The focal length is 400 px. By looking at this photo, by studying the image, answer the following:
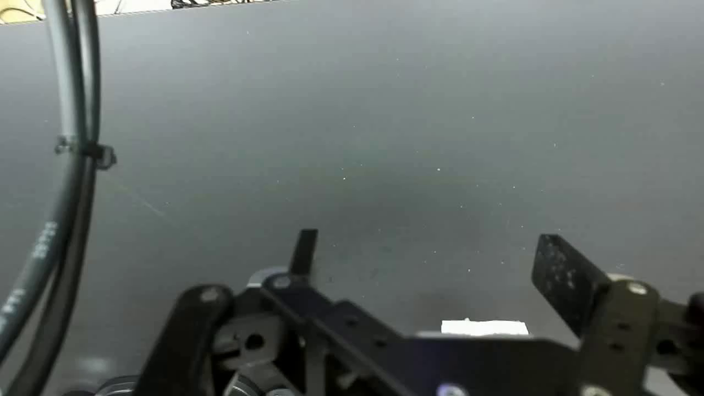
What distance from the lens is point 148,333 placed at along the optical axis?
61.2 centimetres

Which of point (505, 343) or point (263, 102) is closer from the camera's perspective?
point (505, 343)

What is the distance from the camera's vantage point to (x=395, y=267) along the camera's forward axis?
0.556m

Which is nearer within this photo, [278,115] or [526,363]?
[526,363]

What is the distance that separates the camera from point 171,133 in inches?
20.24

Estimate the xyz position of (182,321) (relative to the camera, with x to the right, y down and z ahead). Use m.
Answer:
(-0.041, 0.029, 0.096)

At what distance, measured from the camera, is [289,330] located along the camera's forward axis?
11.3 centimetres

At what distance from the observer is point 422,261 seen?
0.552 metres

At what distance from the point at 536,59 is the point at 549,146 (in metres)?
0.107

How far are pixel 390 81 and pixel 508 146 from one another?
169 millimetres

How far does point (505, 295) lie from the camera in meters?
0.567

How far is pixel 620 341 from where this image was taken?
8.6 centimetres

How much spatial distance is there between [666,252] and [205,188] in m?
0.622

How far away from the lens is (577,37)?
46.4cm

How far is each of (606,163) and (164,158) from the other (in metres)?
0.564

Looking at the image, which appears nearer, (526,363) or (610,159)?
(526,363)

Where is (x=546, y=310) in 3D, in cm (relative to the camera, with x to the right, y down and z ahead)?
(27.2, 15.7, 57.1)
